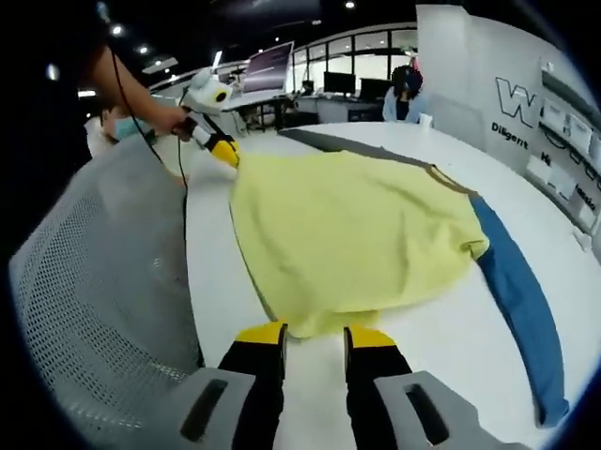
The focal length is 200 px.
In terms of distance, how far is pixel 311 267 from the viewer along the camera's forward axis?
180mm

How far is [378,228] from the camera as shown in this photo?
0.222m

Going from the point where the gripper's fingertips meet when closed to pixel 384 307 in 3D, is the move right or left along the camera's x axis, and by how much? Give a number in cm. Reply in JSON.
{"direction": "right", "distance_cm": 4.8}

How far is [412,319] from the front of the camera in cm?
14.1

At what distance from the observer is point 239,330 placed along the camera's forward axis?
0.138 meters

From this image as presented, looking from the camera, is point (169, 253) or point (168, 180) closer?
point (169, 253)

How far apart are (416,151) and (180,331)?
24.48 inches

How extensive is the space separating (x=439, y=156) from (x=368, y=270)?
1.664 feet

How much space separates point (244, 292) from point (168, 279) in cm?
8.6

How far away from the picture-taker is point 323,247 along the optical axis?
0.199 meters

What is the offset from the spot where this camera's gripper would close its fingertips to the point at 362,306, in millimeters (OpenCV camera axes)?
(30, 2, 21)

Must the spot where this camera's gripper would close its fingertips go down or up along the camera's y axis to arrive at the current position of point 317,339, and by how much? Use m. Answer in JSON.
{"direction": "down", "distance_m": 0.024}

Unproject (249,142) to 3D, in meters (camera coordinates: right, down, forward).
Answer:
(-0.184, -0.269, 0.521)

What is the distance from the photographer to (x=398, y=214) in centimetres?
24.3

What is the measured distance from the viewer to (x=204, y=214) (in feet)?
0.846

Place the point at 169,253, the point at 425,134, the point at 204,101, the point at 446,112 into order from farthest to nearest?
the point at 446,112, the point at 425,134, the point at 204,101, the point at 169,253

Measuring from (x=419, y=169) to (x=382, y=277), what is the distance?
0.308m

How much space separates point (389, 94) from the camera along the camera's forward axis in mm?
1575

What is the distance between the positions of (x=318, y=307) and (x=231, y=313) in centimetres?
7.4

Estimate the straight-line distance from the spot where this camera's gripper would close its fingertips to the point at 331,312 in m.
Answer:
0.018

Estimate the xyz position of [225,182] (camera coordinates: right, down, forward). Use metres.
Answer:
(-0.157, -0.095, 0.330)

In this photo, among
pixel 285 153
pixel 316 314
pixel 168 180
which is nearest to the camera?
pixel 316 314

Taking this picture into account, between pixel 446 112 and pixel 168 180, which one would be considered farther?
pixel 446 112

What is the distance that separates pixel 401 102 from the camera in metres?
1.539

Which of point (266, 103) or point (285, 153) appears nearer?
point (285, 153)

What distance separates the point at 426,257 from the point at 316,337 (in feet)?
0.450

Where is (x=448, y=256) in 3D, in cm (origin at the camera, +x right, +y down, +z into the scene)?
(15.0, 2.5, 18.1)
